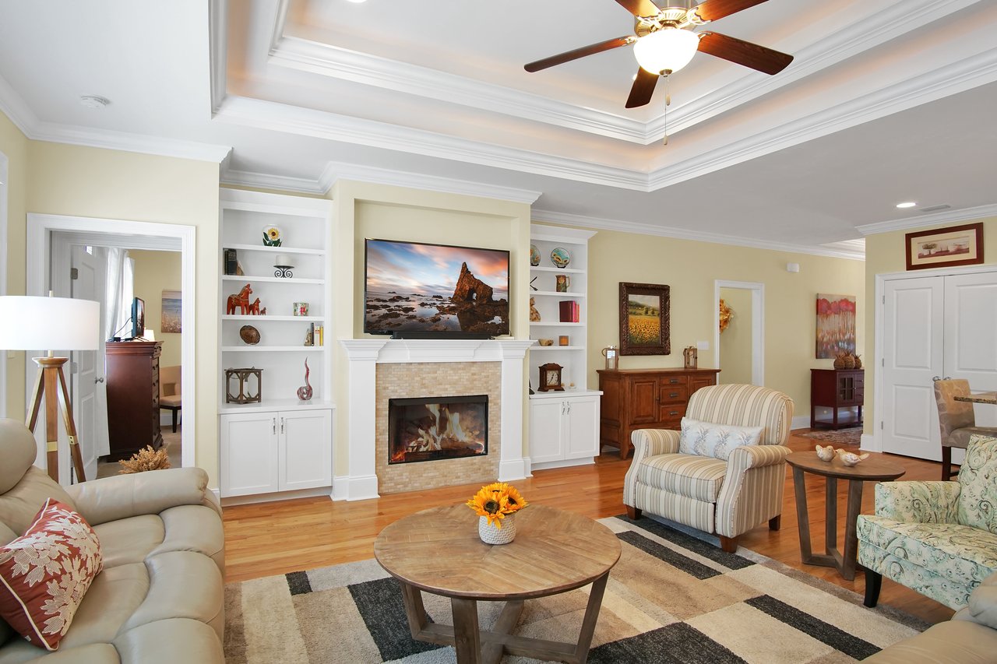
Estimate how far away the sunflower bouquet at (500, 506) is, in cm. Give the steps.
Edge pixels: (477, 514), (516, 487)
True size ~ 19.5 cm
Size in the image = sqrt((516 - 477)**2 + (514 - 487)**2) = 47 px
Focal length ~ 560 px
Distance from the camera = focal length * true size / size in the image = 560 * 19.5 / 47 = 232.3 cm
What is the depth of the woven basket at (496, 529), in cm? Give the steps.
Edge pixels: (477, 530), (516, 530)
True size ~ 15.8 cm
Size in the image = 516 - 477 = 39 px
Distance from the camera = focal length * true size / size in the image = 560 * 15.8 / 39 = 226.9 cm
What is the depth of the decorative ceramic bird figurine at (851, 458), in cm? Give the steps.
Edge pixels: (836, 452), (869, 457)
True size ~ 18.3 cm
Size in the image = sqrt((869 - 836)**2 + (457 - 452)**2) = 33 px
Distance from the camera = focal length * true size / size in the image = 560 * 18.3 / 33 = 310.5 cm
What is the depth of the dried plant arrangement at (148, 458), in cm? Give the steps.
Edge pixels: (119, 463), (168, 456)
True size ~ 29.5 cm
Size in the image = sqrt((168 - 119)**2 + (463 - 456)**2) = 49 px
Distance from the camera = focal length * true size / size in the image = 560 * 29.5 / 49 = 337.1 cm
